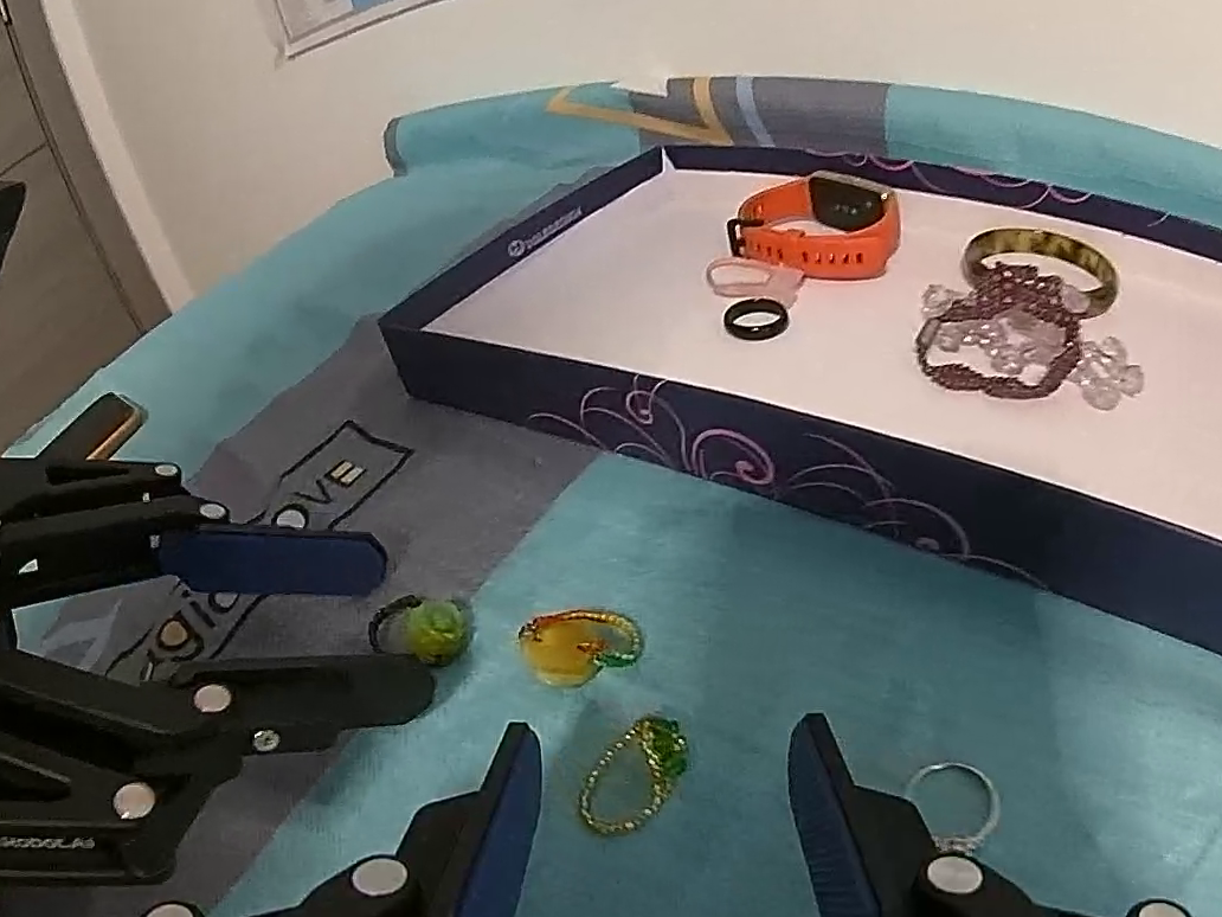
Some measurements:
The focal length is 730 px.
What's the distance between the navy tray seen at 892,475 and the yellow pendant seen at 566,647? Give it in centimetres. around 7.9cm
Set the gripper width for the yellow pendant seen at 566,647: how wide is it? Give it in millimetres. around 16mm
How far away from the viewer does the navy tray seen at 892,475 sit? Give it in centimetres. around 15.1cm
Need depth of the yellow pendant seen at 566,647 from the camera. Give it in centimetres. around 15.3cm
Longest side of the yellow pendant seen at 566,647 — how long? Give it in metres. around 0.027m
